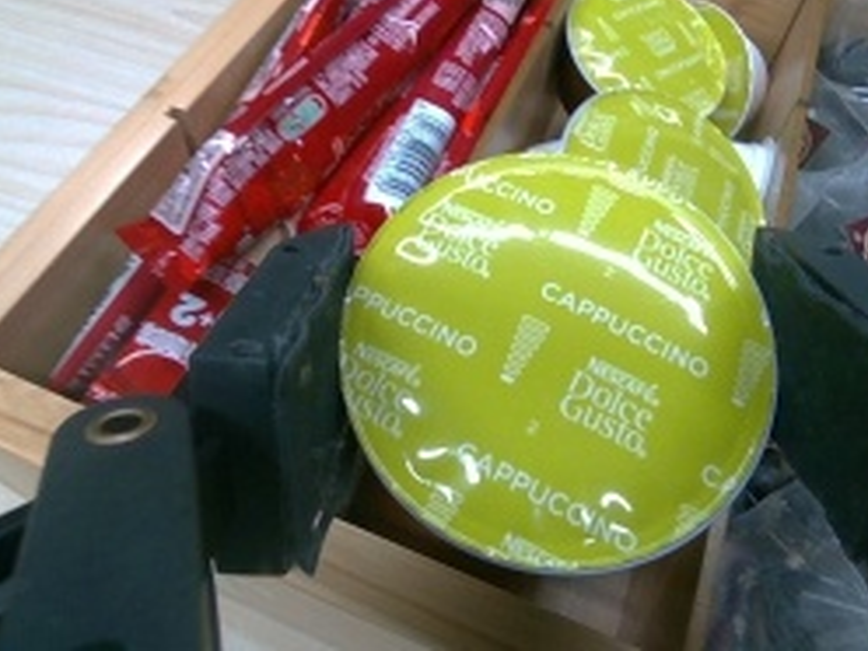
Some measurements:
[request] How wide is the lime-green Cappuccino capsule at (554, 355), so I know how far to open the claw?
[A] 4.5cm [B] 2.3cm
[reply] A
